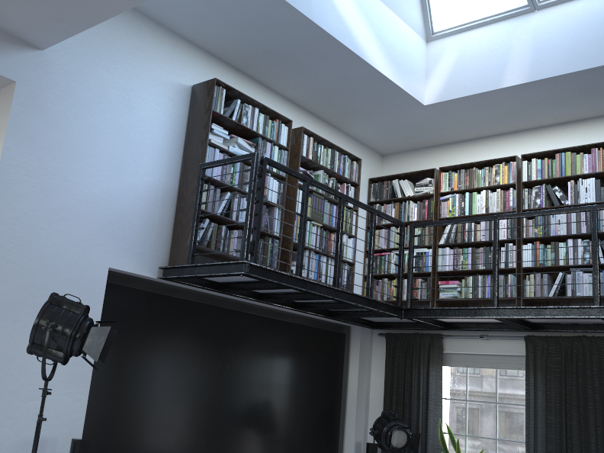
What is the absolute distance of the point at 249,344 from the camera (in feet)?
20.7

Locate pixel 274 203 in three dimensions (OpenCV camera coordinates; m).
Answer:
(-0.25, -0.21, 6.11)

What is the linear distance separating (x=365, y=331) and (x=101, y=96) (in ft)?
13.1

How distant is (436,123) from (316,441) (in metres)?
3.52

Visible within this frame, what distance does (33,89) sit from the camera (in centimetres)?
463

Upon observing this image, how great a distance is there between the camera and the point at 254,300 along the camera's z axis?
618 centimetres

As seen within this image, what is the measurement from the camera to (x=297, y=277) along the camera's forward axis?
17.2ft

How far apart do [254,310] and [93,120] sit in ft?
7.79

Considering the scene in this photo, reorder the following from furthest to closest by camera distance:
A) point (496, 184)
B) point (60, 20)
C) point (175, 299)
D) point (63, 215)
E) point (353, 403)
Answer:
1. point (353, 403)
2. point (496, 184)
3. point (175, 299)
4. point (63, 215)
5. point (60, 20)

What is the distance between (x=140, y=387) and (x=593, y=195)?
4359mm

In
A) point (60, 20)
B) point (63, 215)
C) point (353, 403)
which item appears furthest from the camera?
point (353, 403)

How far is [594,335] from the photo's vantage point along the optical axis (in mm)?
6267

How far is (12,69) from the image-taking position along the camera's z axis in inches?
178

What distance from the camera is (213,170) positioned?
5.56 m

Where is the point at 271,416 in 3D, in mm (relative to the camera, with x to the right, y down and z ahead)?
(-294, 1803, 6441)

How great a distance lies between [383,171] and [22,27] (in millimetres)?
4757

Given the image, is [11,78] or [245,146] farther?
[245,146]

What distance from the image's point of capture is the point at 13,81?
4549mm

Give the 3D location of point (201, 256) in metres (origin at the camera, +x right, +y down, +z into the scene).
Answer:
(-0.85, 0.26, 5.73)

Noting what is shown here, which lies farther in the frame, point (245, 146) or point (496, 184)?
point (496, 184)

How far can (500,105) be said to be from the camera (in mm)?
6628

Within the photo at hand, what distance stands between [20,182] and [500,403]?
16.2 feet

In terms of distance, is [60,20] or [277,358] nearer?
[60,20]
